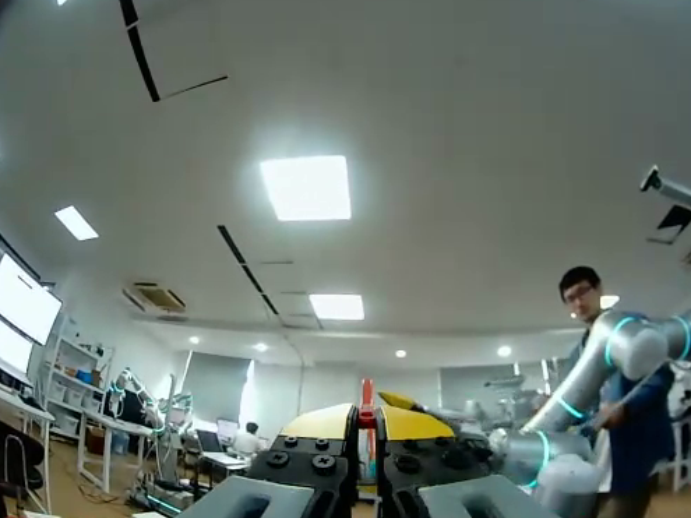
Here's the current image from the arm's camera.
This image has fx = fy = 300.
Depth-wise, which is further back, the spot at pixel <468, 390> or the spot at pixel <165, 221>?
the spot at pixel <468, 390>
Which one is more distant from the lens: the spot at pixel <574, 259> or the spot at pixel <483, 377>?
the spot at pixel <483, 377>
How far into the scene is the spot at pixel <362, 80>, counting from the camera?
around 1.39 m
